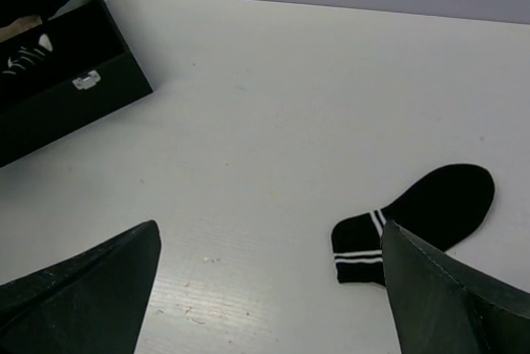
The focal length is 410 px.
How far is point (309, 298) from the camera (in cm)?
41.9
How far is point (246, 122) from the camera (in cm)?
53.5
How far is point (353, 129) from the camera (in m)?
0.512
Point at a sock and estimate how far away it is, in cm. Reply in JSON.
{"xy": [444, 207], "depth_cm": 44.0}
